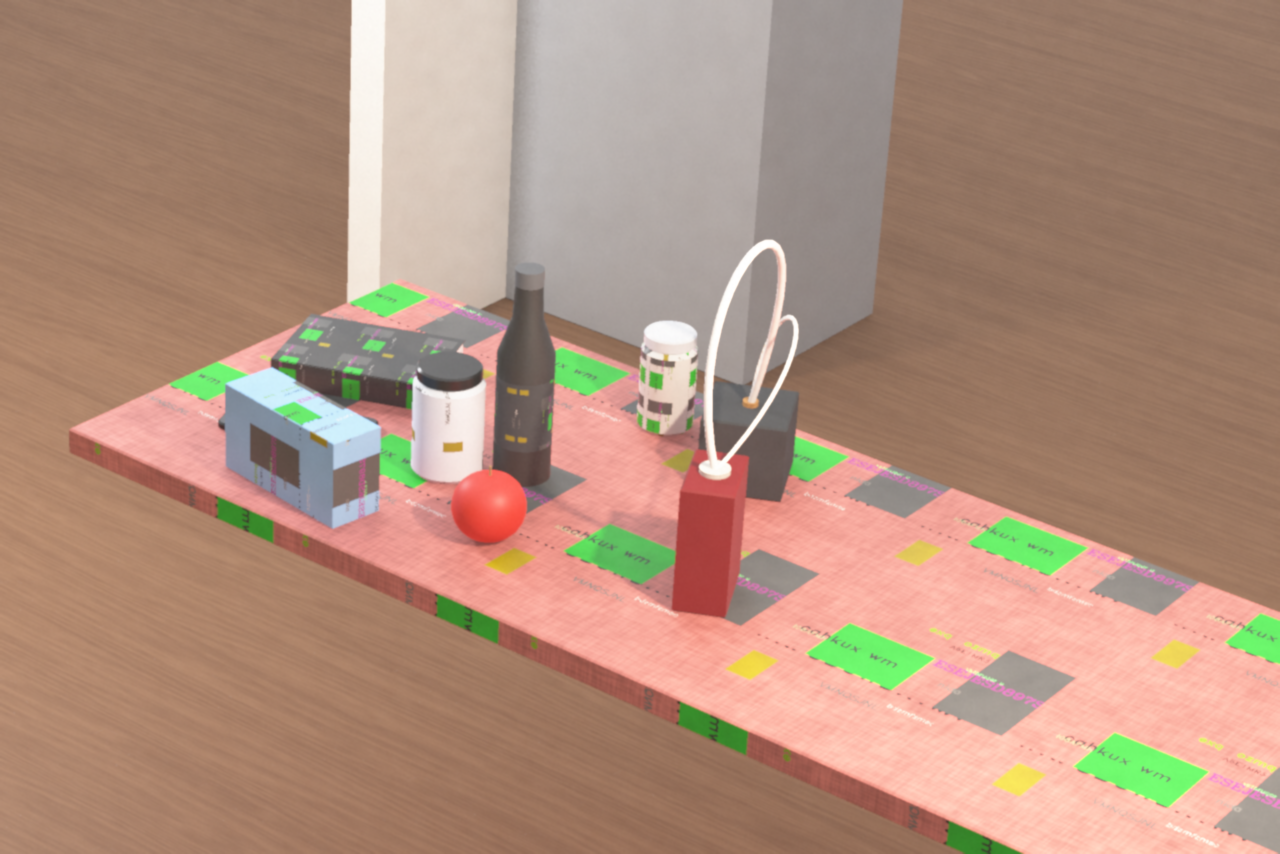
More than 4.4 m between the camera and the jar at x=667, y=379? -> Nope
Tell me the distance from the viewpoint to point x=515, y=308. -> 3.2 m
What is the distance between the camera and the book at x=358, y=359? -> 3.4 m
Pick the farther one: point x=1241, y=450 or the bottle at x=525, y=385. -> Point x=1241, y=450
farther from camera: the box at x=302, y=447 than point x=766, y=58? -> Nope
Point x=243, y=447 nearer to the lens than point x=1130, y=510? -> Yep
